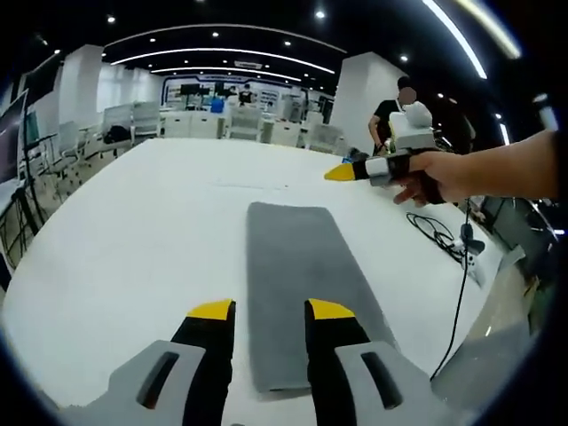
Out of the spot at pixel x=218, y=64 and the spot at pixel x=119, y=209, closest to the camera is the spot at pixel x=119, y=209.
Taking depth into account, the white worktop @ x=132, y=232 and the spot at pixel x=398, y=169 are 460 millimetres apart.
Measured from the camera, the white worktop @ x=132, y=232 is 277 millimetres away.
